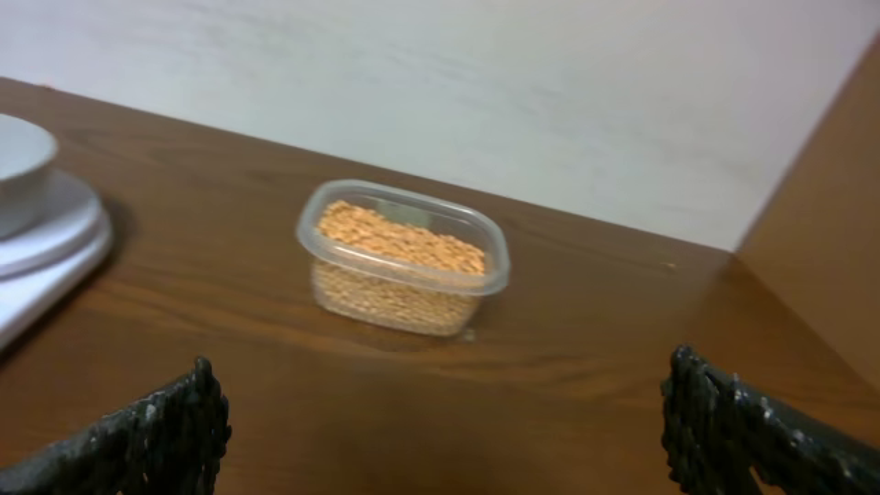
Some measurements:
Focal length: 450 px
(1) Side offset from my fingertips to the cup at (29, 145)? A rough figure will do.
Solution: 11 in to the left
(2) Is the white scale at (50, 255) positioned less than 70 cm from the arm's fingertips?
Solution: Yes
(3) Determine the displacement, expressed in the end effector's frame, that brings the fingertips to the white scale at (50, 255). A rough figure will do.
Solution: 10 in to the left, 2 in down, 7 in forward
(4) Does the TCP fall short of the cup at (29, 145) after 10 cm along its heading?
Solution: Yes
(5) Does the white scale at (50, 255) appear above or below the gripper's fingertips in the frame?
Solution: Above
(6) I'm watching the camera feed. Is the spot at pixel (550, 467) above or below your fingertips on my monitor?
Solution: Below
